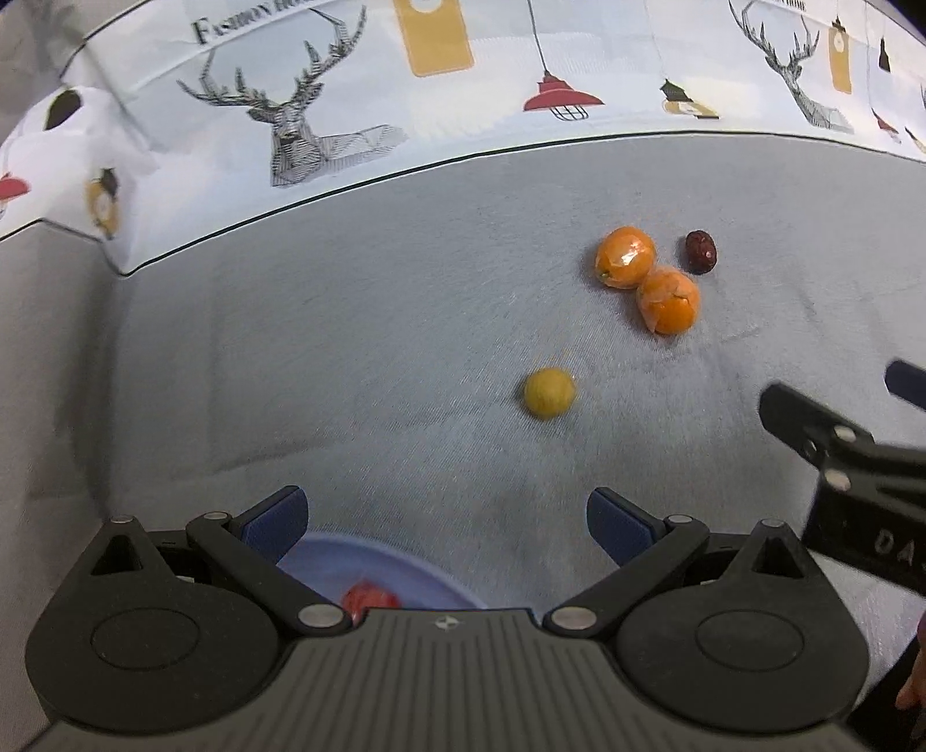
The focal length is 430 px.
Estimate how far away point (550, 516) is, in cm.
20.0
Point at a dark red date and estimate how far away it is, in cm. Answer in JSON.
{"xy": [701, 251], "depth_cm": 23.6}
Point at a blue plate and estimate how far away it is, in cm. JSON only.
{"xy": [370, 555], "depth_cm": 17.8}
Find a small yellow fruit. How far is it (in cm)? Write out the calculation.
Location: (548, 392)
Edges: (522, 405), (574, 380)
Apparent span = √((574 - 522)² + (405 - 380)²) = 58 px
Physical span ≈ 2.9 cm
Distance from the camera = focal length · physical span / apparent span = 430 · 2.9 / 58 = 21.5 cm
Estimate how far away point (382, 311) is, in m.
0.26
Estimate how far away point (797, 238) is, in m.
0.24
